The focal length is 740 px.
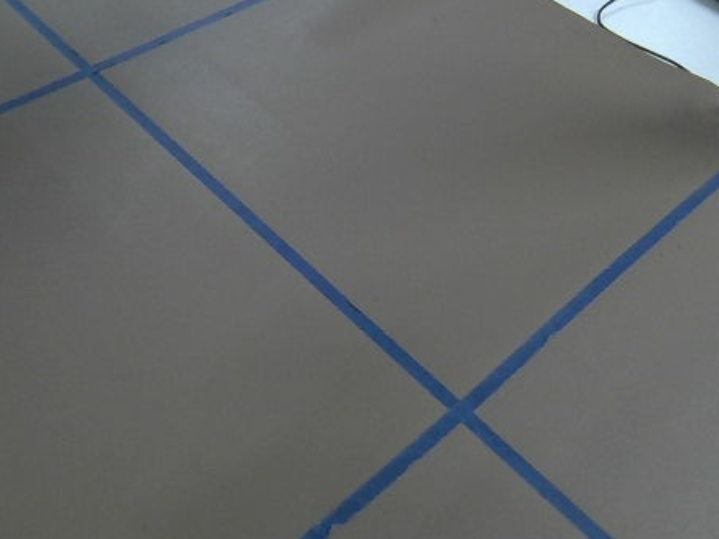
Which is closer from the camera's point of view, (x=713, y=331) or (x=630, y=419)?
(x=630, y=419)

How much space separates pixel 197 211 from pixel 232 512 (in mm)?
216

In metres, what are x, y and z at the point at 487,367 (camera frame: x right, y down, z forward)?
(0.078, 0.060, 0.456)

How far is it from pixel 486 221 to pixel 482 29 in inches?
9.35

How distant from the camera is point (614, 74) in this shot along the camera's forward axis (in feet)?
2.165

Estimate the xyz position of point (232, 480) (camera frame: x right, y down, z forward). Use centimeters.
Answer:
(-6.8, 11.4, 39.0)

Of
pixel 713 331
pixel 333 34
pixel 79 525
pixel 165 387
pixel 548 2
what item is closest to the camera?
pixel 79 525

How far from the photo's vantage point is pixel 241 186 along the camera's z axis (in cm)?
52.8

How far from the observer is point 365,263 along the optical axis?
1.632 ft

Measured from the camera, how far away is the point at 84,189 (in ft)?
1.674

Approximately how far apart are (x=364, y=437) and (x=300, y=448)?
37 millimetres

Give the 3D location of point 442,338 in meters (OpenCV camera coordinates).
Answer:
(0.052, 0.043, 0.466)

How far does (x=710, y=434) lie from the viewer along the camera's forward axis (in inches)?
17.48

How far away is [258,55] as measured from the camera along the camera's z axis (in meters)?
0.627

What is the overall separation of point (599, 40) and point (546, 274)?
0.292 m

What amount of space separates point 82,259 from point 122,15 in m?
0.277

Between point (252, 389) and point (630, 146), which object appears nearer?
point (252, 389)

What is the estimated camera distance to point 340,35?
65.6cm

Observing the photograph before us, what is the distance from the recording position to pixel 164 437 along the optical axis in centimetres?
40.1

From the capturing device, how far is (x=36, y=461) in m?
0.383

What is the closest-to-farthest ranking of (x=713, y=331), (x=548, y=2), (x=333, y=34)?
(x=713, y=331) < (x=333, y=34) < (x=548, y=2)

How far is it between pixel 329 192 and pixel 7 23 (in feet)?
1.079

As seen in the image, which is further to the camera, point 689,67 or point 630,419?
point 689,67
